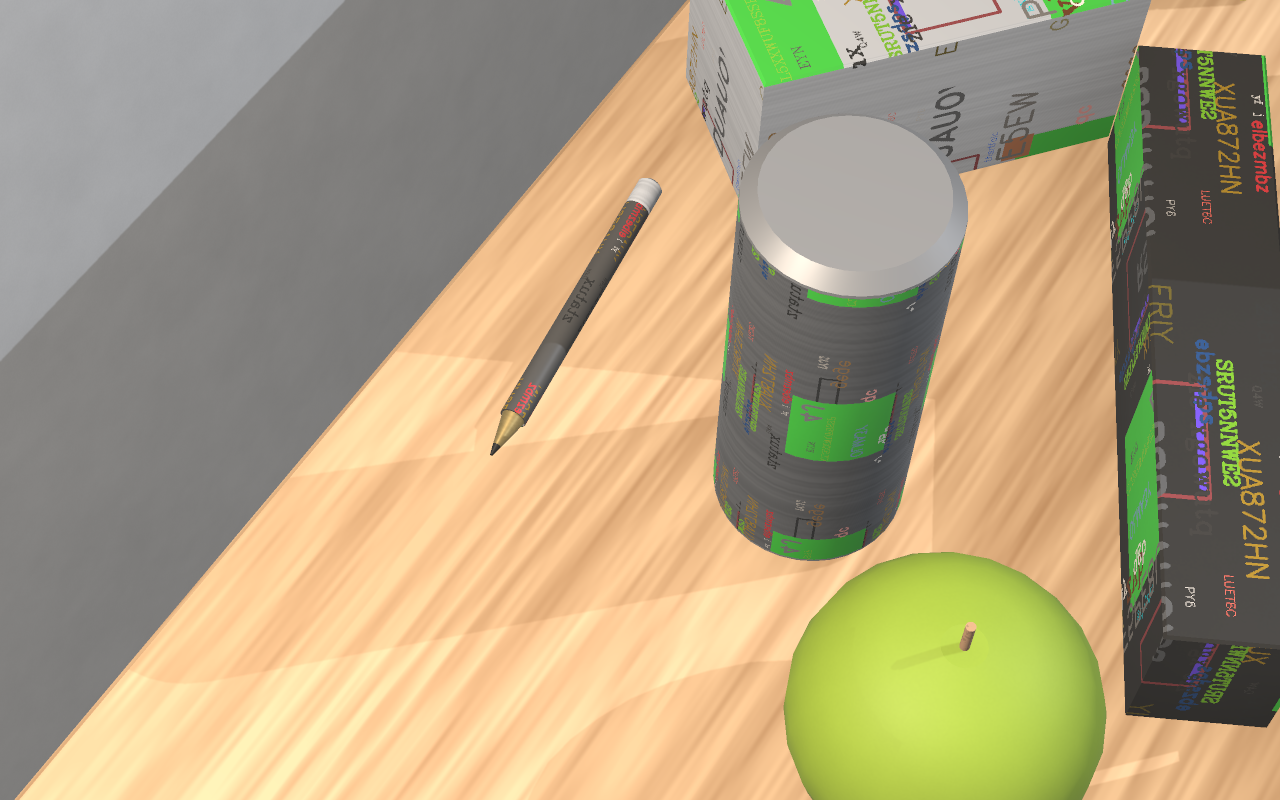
How much farther from the camera is the pen seen at column 576, row 311 than the can seen at column 833, row 329 (centimetres)? Use a full sentence.
=> Compared with the can seen at column 833, row 329, the pen seen at column 576, row 311 is farther from the lens by 13.3 cm.
Kindly provide the distance between the can seen at column 833, row 329 and the spot at column 95, row 382. (in centimetres) Use a full sentence.
=> Measured point to point, the can seen at column 833, row 329 and the spot at column 95, row 382 are 63.3 cm apart.
How far off is the box seen at column 1197, row 386 from the pen seen at column 576, row 311 (centimetres)? Use a full sentence.
=> In the real scene, the pen seen at column 576, row 311 and the box seen at column 1197, row 386 are separated by 17.7 cm, point to point.
Check the photo: how much farther is the spot at column 129, row 460 than the spot at column 1022, row 190 (centimetres)? Use a full sentence.
=> The extra depth of the spot at column 129, row 460 over the spot at column 1022, row 190 is 45.2 cm.
distance from the spot at column 1022, row 190 to the spot at column 885, row 115 (centimetres)? Use a full sentence.
=> The Euclidean distance from the spot at column 1022, row 190 to the spot at column 885, row 115 measures 6.1 cm.
What's the depth to the box seen at column 1197, row 386 (centimetres)? Use a full sentence.
=> The distance between the lens and the box seen at column 1197, row 386 is 57.9 cm.
what depth is the spot at column 885, row 115 at
(in centimetres) Use a full sentence.
=> From the viewpoint of this photo, the spot at column 885, row 115 is 63.7 cm away.
Relative to the camera, is the spot at column 180, row 377 farther off than the spot at column 549, row 178? (yes/no)
=> Yes
